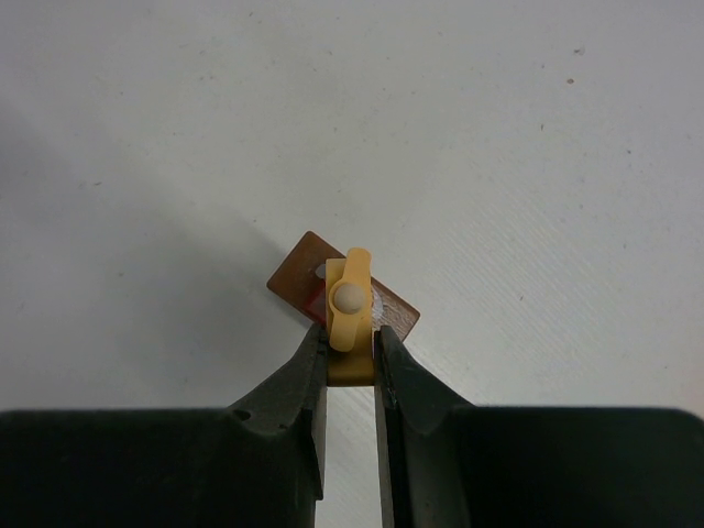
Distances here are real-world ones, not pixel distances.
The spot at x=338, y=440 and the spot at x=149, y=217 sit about 18.2 centimeters from each other.
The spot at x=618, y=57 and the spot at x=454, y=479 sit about 39.8 centimeters from each other.
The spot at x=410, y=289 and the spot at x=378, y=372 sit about 17.8 centimeters from each other.
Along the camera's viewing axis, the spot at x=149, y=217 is 26.8 centimeters out.
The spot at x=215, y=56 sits 28.7 centimeters from the camera.
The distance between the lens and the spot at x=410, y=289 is 28.7 centimeters.
